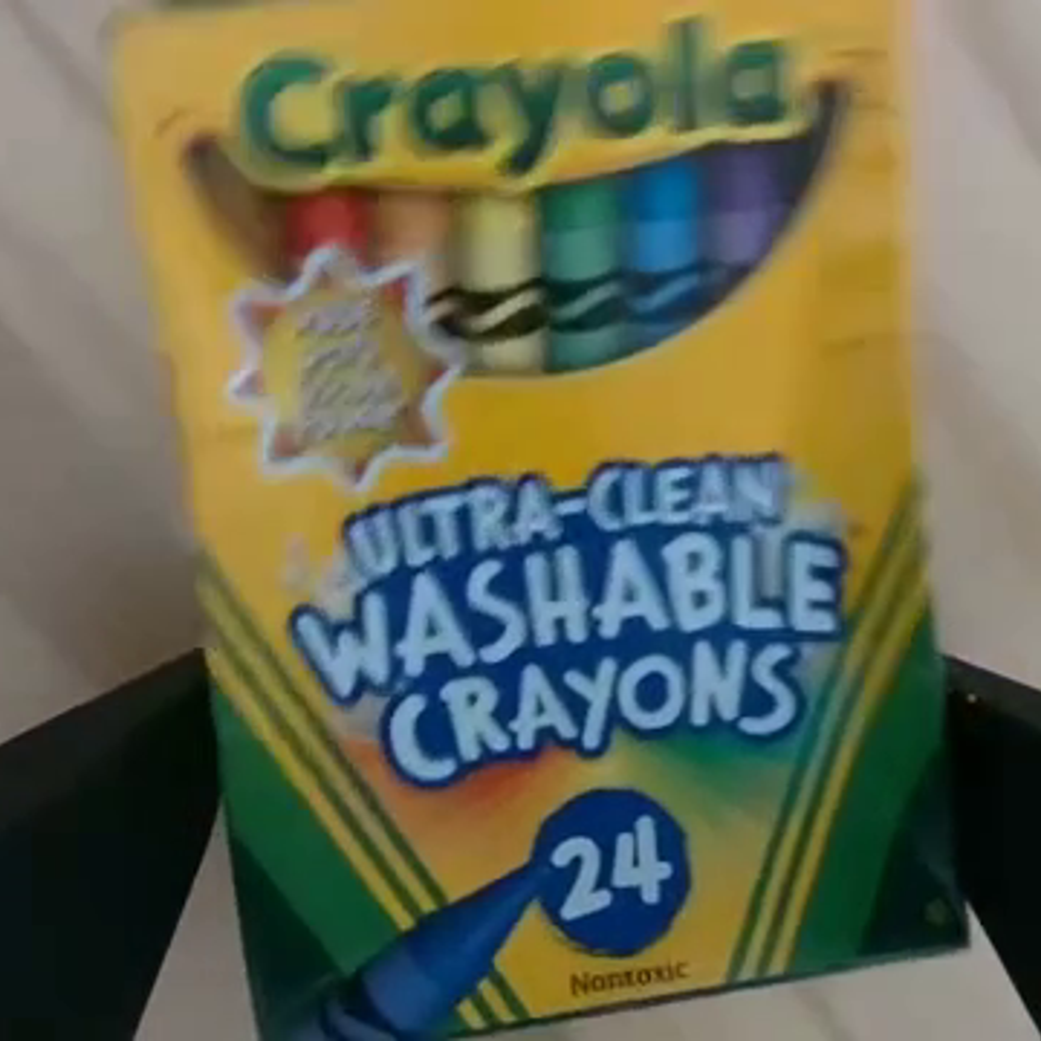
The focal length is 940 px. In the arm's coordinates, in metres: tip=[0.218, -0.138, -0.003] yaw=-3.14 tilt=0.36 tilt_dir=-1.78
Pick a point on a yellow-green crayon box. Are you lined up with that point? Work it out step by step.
Yellow-green crayon box: at (553, 495)
Spot straight below the gripper: (575, 683)
Offset right in the image: about -0.006 m
Offset up in the image: about 0.021 m
Image right, in the arm's axes = (cos(yaw), sin(yaw)) = (cos(-3.14), sin(-3.14)) = (-1.000, -0.002)
Image up, in the arm's axes = (-sin(yaw), cos(yaw)) = (0.002, -1.000)
Move = offset right * image right + offset up * image up = -0.006 * (-1.000, -0.002) + 0.021 * (0.002, -1.000) = (0.006, -0.021) m
Target = tip + move = (0.218, -0.138) + (0.006, -0.021) = (0.224, -0.159) m
Distance to move = sqrt(0.006^2 + (-0.021)^2) = 0.022 m
Lined up (within 0.02 m)? 0.022 >= 0.02, so no
